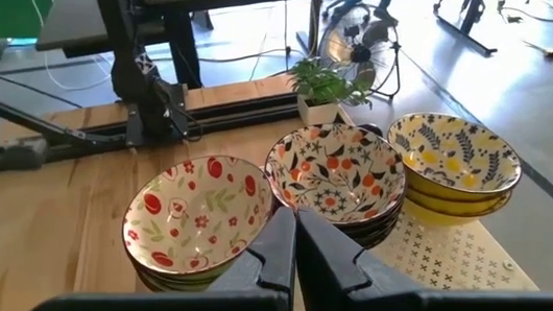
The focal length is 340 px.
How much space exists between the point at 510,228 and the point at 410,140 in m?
1.656

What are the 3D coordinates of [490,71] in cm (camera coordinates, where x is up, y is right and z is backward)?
(68.2, 174.1, -280.1)

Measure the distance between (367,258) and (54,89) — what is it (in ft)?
9.795

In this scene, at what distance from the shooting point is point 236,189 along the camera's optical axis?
30.8 cm

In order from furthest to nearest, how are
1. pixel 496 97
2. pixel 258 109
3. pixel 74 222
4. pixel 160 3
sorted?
pixel 496 97, pixel 160 3, pixel 258 109, pixel 74 222

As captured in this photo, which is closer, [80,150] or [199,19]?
[80,150]

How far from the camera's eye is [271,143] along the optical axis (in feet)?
2.296

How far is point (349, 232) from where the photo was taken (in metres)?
0.259

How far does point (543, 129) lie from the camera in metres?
2.217

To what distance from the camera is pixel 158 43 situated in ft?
3.453

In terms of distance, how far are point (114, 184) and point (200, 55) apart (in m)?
2.441

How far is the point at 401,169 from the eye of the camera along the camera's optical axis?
29.3cm

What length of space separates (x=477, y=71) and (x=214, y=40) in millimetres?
2249

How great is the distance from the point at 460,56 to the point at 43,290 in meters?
3.372

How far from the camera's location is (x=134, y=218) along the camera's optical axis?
269 mm

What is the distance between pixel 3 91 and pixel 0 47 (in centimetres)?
75.6

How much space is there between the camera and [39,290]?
467 mm

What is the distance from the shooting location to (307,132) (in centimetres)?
33.7

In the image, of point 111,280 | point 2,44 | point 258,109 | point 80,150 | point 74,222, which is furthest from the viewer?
point 2,44

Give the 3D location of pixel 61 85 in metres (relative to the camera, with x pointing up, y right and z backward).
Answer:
(0.538, -1.645, -2.521)

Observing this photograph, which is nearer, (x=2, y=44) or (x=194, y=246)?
(x=194, y=246)

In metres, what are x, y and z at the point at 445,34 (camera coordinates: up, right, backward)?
(1.166, 1.629, -3.332)

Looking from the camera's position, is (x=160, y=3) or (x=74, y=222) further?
(x=160, y=3)
